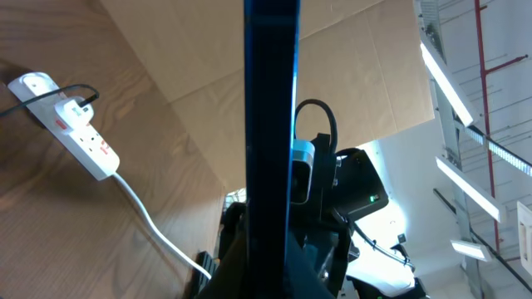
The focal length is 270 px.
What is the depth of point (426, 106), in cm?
88.3
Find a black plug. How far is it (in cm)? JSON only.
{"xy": [91, 99], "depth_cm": 46.1}
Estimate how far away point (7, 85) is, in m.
0.42
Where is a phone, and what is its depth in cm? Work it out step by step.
Pixel: (270, 125)
Opposite edges: (246, 149), (291, 149)
Size in pixels = 291 − 246 = 45 px
Actual size ≈ 1.0 cm
Depth = focal length × actual size / size in pixels = 270 × 1.0 / 45 = 6.0 cm
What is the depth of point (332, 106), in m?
0.89
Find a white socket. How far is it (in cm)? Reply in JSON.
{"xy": [71, 129], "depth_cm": 44.0}
